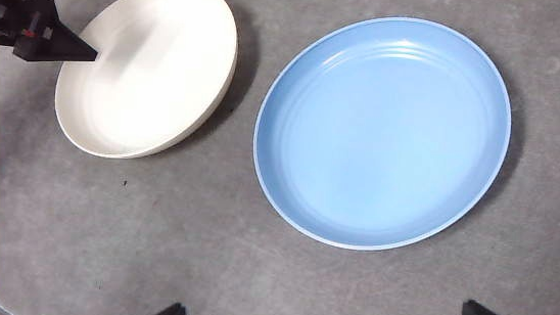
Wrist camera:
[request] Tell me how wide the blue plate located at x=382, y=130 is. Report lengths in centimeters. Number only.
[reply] 19.9
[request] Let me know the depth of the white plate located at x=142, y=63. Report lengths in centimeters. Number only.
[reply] 47.7
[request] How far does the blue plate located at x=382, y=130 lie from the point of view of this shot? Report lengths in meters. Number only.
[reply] 0.378
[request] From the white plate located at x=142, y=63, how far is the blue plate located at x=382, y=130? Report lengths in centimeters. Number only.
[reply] 26.9
